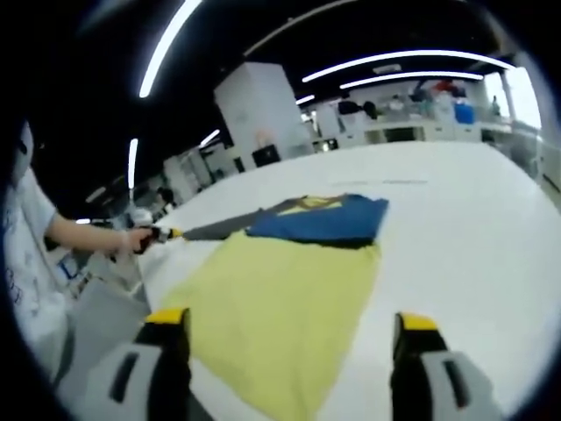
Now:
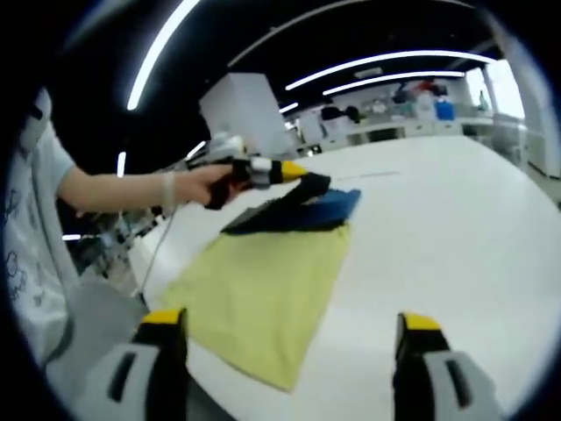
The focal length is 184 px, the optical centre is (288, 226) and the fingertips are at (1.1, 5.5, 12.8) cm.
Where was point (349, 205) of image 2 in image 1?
[377, 216]
